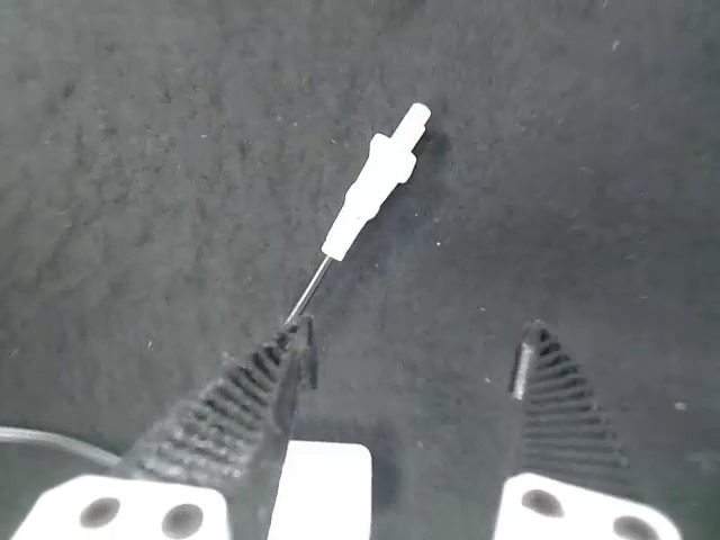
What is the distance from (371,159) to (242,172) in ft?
0.150

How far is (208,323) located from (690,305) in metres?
0.163

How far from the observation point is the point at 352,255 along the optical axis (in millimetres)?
176

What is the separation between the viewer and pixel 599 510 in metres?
0.075

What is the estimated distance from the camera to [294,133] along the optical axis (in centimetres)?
17.5

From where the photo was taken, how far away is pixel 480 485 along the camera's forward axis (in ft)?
0.581

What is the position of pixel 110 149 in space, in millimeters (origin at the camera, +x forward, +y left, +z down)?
(181, 86, -40)

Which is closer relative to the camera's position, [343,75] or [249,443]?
[249,443]

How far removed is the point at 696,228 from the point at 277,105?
0.145 meters

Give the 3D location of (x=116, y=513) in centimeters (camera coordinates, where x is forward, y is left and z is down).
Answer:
(7.4, 3.4, 3.6)

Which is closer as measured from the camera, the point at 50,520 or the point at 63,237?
the point at 50,520

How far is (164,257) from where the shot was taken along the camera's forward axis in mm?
182

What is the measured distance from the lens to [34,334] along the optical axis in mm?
188

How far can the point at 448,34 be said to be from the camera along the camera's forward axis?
6.69 inches

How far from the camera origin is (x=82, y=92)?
0.593 ft

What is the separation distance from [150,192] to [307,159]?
57mm

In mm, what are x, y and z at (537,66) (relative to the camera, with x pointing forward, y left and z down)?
(168, -60, -64)

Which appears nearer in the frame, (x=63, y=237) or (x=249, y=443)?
(x=249, y=443)

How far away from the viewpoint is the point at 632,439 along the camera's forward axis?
6.75 inches

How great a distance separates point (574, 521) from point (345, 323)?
0.111m

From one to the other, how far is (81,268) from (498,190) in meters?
0.149
